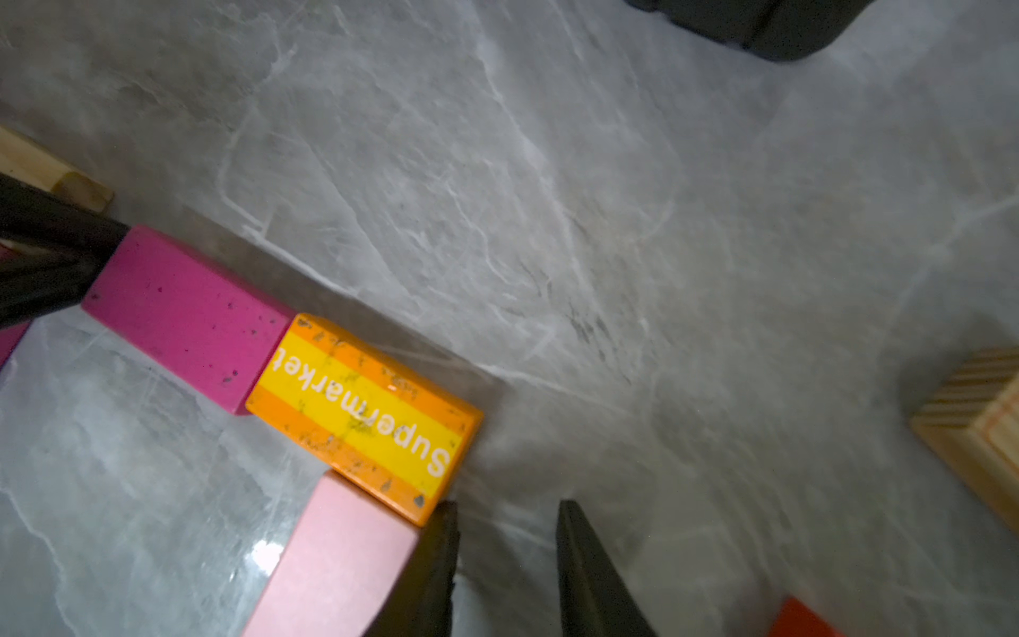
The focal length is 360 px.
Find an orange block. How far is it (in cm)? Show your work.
Position in the image: (390, 430)
Opposite edges: (270, 362), (455, 471)
Apparent size = sqrt((455 - 270)**2 + (471 - 362)**2) = 215 px
True size ~ 5.8 cm
Distance = focal length * true size / apparent size = 360 * 5.8 / 215 = 9.7 cm
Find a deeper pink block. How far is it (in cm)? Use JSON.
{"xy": [182, 308], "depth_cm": 10.2}
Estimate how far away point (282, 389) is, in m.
0.096
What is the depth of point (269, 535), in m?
0.104
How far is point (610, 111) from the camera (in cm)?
12.0
